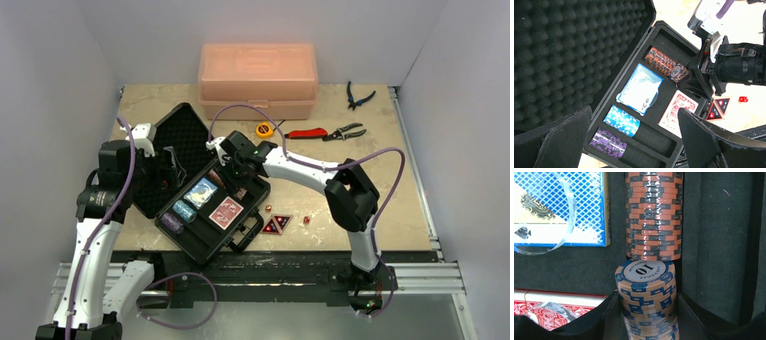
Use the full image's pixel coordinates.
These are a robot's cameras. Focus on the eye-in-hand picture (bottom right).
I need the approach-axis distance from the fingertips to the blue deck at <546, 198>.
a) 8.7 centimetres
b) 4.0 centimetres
b)
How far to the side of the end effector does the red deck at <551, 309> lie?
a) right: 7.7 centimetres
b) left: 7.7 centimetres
b)
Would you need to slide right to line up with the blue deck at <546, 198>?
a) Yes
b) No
b)
